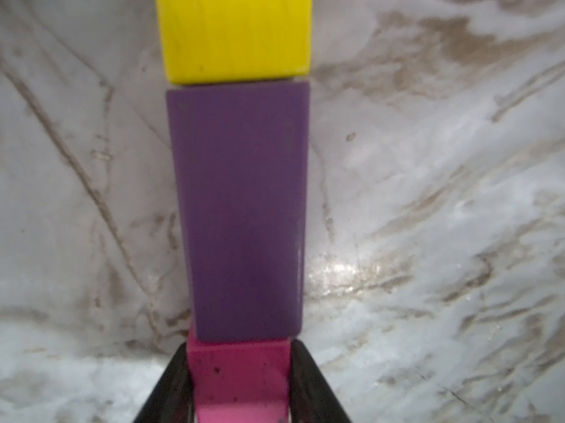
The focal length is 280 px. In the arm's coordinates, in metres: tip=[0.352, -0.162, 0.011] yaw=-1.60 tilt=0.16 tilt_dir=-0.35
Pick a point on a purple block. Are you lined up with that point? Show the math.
Purple block: pixel (239, 213)
Spot straight below the gripper: (242, 354)
Error right in the image ≈ -0.001 m
Error up in the image ≈ 0.055 m
Image right, in the arm's axes = (cos(yaw), sin(yaw)) = (cos(-1.60), sin(-1.60)) = (-0.029, -1.000)
Image up, in the arm's axes = (-sin(yaw), cos(yaw)) = (1.000, -0.029)
Move = error right × image right + error up × image up = -0.001 × (-0.029, -1.000) + 0.055 × (1.000, -0.029) = (0.055, -0.001) m
New position = tip + move = (0.352, -0.162) + (0.055, -0.001) = (0.407, -0.163) m
Distance to move = √(0.055² + (-0.001)²) = 0.055 m
Lined up (within 0.02 m)? 0.055 ≥ 0.02, so no
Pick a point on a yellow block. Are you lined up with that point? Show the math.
Yellow block: pixel (230, 6)
Spot straight below the gripper: (242, 354)
Error right in the image ≈ -0.002 m
Error up in the image ≈ 0.093 m
Image right, in the arm's axes = (cos(yaw), sin(yaw)) = (cos(-1.60), sin(-1.60)) = (-0.029, -1.000)
Image up, in the arm's axes = (-sin(yaw), cos(yaw)) = (1.000, -0.029)
Move = error right × image right + error up × image up = -0.002 × (-0.029, -1.000) + 0.093 × (1.000, -0.029) = (0.093, -0.001) m
New position = tip + move = (0.352, -0.162) + (0.093, -0.001) = (0.445, -0.163) m
Distance to move = √(0.093² + (-0.001)²) = 0.093 m
Lined up (within 0.02 m)? 0.093 ≥ 0.02, so no
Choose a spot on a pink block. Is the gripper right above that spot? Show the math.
Pink block: pixel (237, 372)
Spot straight below the gripper: (242, 354)
Error right in the image ≈ -0.001 m
Error up in the image ≈ 0.009 m, ignoring height (the point only appears below the landing spot because of the viewpoint)
Image right, in the arm's axes = (cos(yaw), sin(yaw)) = (cos(-1.60), sin(-1.60)) = (-0.029, -1.000)
Image up, in the arm's axes = (-sin(yaw), cos(yaw)) = (1.000, -0.029)
Move = error right × image right + error up × image up = -0.001 × (-0.029, -1.000) + 0.009 × (1.000, -0.029) = (0.009, 0.001) m
New position = tip + move = (0.352, -0.162) + (0.009, 0.001) = (0.361, -0.161) m
Distance to move = √(0.009² + 0.001²) = 0.009 m
Lined up (within 0.02 m)? 0.009 < 0.02, so yes
